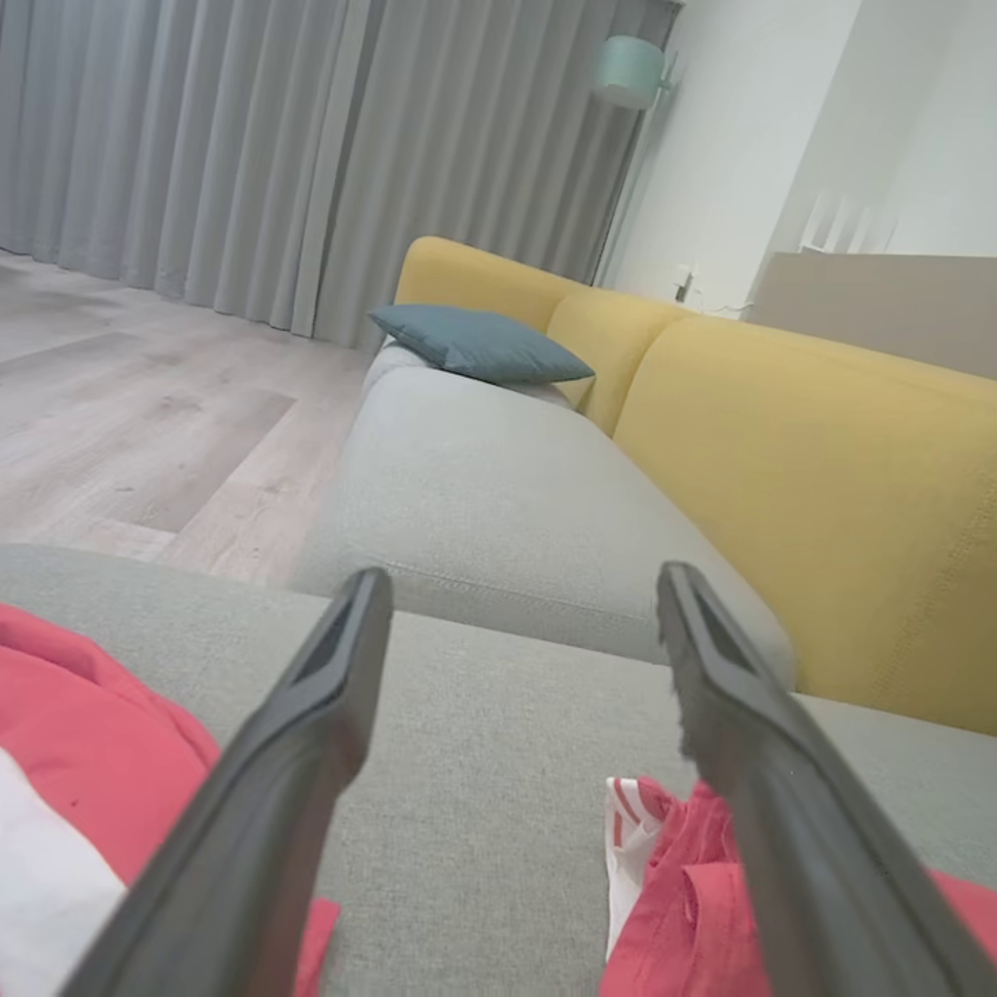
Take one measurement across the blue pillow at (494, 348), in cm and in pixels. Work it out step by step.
Actual size: about 64.0 cm
Opposite edges: (370, 315), (592, 375)
Apparent size = sqrt((592 - 370)^2 + (375 - 315)^2) = 230 px
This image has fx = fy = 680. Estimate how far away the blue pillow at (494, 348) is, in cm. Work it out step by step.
Distance from the camera = focal length * actual size / apparent size = 680 * 64.0 / 230 = 189.2 cm
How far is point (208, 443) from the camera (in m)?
1.71
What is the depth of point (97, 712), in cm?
26.6
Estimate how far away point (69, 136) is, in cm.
312.9
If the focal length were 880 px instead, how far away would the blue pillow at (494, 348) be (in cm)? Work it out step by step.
Distance from the camera = focal length * actual size / apparent size = 880 * 64.0 / 230 = 244.9 cm
